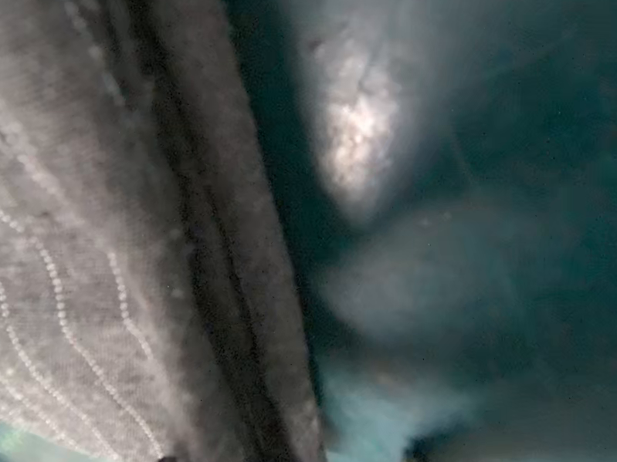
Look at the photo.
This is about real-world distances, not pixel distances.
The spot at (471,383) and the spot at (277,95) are 4.9 centimeters apart.
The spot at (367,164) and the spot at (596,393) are 4.1 centimeters apart.
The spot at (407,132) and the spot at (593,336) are 3.3 centimeters apart.
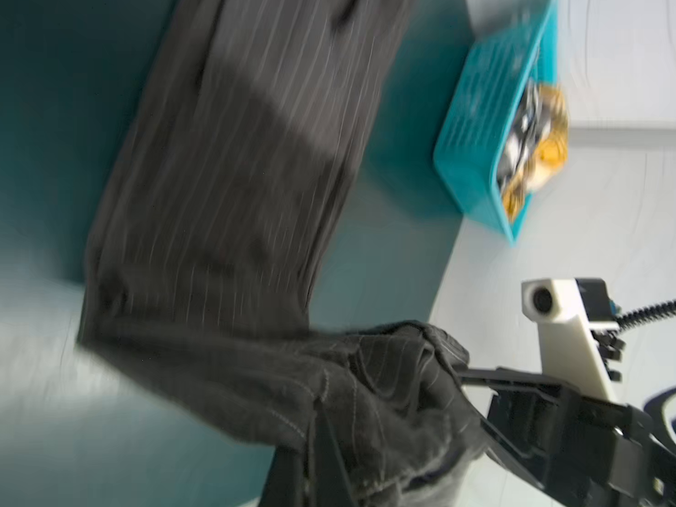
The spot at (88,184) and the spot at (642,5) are 64.8 centimeters apart.
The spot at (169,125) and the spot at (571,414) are 31.5 centimeters apart.
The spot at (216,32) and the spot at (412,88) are 28.9 centimeters apart.
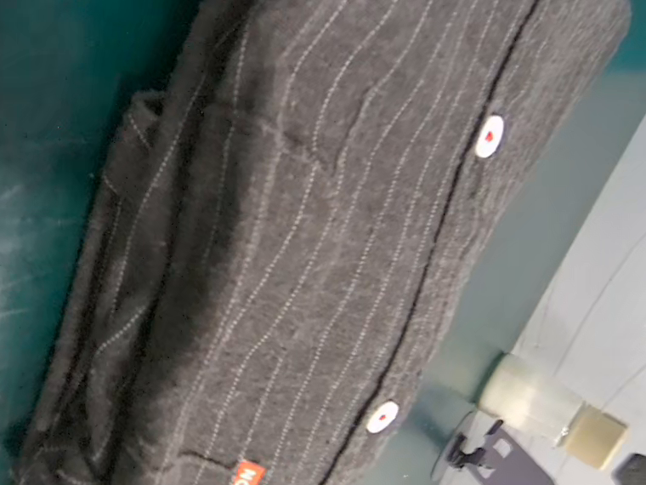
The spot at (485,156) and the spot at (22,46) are 13.9 centimeters apart.
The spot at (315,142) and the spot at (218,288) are 3.5 centimeters apart.
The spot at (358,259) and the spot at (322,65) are 5.3 centimeters apart.
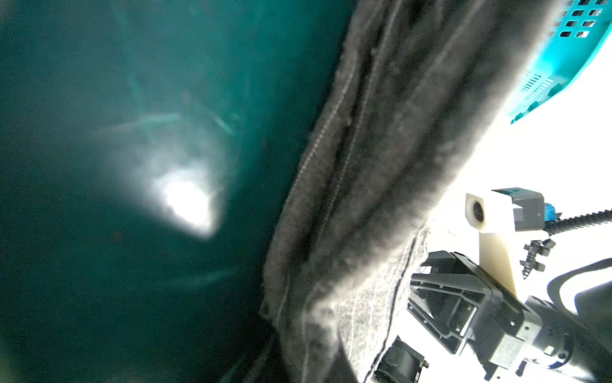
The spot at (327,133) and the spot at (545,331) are 29.8 centimeters apart.
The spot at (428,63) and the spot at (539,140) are 67.1 centimeters apart.
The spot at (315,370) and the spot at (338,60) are 7.5 centimeters apart.
